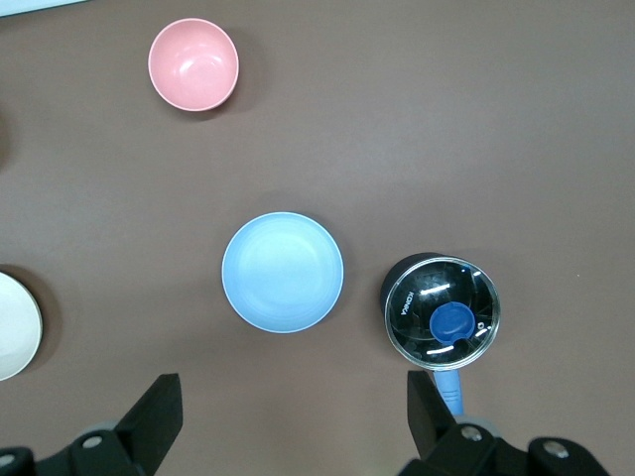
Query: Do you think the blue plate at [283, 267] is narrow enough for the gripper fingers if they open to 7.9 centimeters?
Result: Nope
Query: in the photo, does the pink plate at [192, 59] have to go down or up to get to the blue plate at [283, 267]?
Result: Down
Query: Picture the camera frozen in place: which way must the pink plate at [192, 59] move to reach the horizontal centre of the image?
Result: Right
